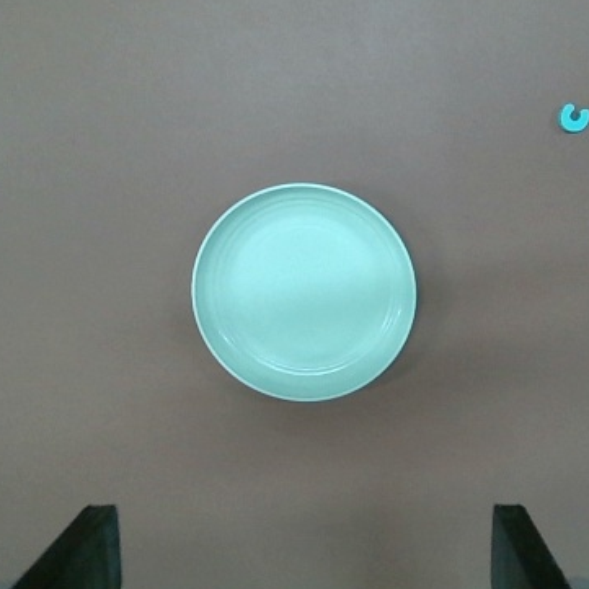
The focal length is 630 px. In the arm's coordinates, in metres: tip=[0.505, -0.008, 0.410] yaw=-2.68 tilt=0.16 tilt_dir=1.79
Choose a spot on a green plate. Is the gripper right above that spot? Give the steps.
Green plate: at (304, 292)
Going straight down, the gripper lands at: (353, 237)
Error right in the picture ~ -0.046 m
Error up in the picture ~ -0.051 m
Picture right, in the arm's axes = (cos(yaw), sin(yaw)) = (cos(-2.68), sin(-2.68)) = (-0.895, -0.445)
Picture up, in the arm's axes = (-sin(yaw), cos(yaw)) = (0.445, -0.895)
Move = error right * picture right + error up * picture up = -0.046 * (-0.895, -0.445) + (-0.051) * (0.445, -0.895) = (0.018, 0.066) m
Target = tip + move = (0.505, -0.008) + (0.018, 0.066) = (0.523, 0.058) m
Distance to move = sqrt(0.018**2 + 0.066**2) = 0.068 m
Lined up (within 0.02 m)? 0.068 >= 0.02, so no
